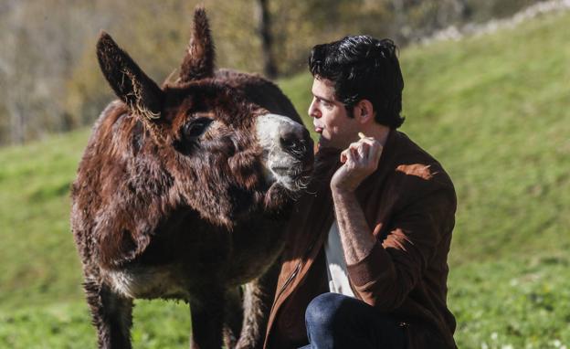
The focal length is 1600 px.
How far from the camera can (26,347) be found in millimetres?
15609

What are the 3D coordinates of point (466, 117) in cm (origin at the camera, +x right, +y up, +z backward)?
(423, 133, -3725)

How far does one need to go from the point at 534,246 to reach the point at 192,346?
1623 centimetres

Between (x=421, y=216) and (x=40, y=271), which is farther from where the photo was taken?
(x=40, y=271)

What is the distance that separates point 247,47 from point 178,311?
4263 cm

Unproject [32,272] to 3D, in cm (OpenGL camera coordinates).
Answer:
(-485, -188, -3061)

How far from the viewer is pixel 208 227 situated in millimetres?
8500

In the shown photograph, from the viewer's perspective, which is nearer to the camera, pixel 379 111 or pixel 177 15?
pixel 379 111

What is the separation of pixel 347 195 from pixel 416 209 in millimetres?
373

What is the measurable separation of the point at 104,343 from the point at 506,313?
5.65 m

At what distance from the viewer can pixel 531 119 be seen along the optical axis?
115ft

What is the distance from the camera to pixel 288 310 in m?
7.33

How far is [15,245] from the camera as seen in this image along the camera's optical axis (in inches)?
1318

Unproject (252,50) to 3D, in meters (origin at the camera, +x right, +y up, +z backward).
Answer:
(-1.20, 4.59, -59.22)

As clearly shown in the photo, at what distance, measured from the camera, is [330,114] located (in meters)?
6.89

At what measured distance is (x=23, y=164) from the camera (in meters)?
43.7

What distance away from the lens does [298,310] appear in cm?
731

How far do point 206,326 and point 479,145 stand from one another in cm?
2569

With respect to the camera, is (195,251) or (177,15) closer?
(195,251)

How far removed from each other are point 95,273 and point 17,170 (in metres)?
34.5

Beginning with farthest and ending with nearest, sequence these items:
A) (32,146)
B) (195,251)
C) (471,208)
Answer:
(32,146) > (471,208) > (195,251)

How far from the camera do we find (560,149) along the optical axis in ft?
103

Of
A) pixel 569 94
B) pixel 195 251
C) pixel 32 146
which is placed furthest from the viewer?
pixel 32 146
